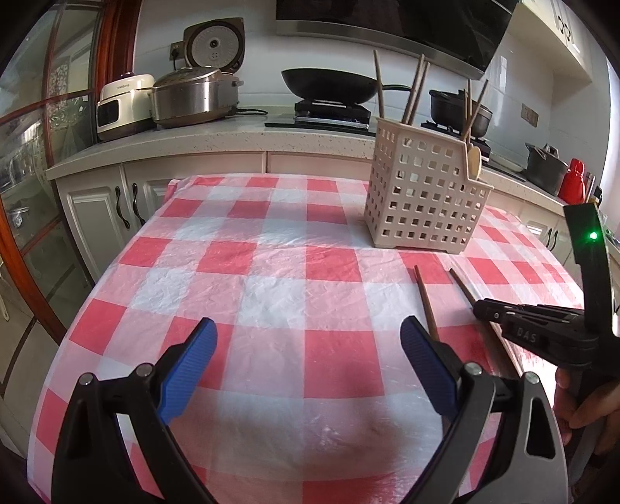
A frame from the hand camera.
The depth of the point at x=488, y=365 is 15.1 cm.
The range from the camera to the point at x=364, y=361 is 16.1 cm.
From the viewpoint of this photo, the point at x=181, y=116 is 53.6 cm away.
As the crow flies, the point at x=488, y=365 to the point at x=487, y=325 is 5.0 cm.
Of the point at x=432, y=411 and the point at x=118, y=237, the lower depth value goes to the point at x=432, y=411.
The direct distance between the point at x=118, y=237 and the point at x=364, y=361 works out to 73.9 cm.
